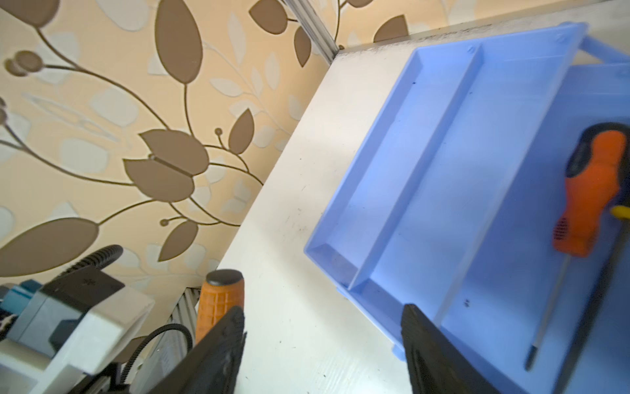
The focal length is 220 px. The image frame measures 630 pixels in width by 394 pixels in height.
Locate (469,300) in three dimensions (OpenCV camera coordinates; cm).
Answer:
(11.1, 7.7, 16.7)

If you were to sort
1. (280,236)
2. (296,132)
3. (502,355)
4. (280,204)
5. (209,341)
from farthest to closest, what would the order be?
(296,132) → (280,204) → (280,236) → (502,355) → (209,341)

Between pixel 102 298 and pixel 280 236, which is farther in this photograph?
pixel 280 236

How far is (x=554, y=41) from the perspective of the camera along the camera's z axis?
0.156m

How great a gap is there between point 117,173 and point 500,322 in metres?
0.611

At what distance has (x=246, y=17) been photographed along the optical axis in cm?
50.2

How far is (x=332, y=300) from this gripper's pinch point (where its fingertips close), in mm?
243

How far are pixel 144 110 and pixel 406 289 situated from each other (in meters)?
0.541

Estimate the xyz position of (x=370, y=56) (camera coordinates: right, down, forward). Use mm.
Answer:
(108, -284, 494)

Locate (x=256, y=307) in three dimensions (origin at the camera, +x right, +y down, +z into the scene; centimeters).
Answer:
(-12.2, 19.9, 40.5)

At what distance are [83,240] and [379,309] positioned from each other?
577 millimetres

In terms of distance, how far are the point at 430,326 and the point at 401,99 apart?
0.699ft

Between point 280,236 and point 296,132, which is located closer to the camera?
point 280,236

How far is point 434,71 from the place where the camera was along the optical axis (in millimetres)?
228

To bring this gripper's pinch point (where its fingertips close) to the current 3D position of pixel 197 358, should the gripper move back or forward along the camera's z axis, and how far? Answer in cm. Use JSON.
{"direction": "back", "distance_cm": 3.0}

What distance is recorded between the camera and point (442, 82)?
0.217 m

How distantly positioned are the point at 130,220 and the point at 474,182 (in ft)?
1.999

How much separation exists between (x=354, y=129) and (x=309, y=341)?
0.345 meters

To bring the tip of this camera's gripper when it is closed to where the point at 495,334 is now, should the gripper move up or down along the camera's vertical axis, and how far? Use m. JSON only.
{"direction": "down", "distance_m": 0.041}

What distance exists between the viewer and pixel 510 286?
0.511 feet

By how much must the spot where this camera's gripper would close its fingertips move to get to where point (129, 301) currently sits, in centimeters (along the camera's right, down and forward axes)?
(-11.6, 1.1, 3.8)

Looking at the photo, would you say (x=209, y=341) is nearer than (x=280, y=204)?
Yes

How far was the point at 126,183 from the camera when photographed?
44.7cm

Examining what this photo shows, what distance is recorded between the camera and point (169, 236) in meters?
0.526

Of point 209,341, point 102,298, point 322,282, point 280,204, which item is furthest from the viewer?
point 280,204

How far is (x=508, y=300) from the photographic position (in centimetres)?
15.4

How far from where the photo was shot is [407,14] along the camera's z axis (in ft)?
1.436
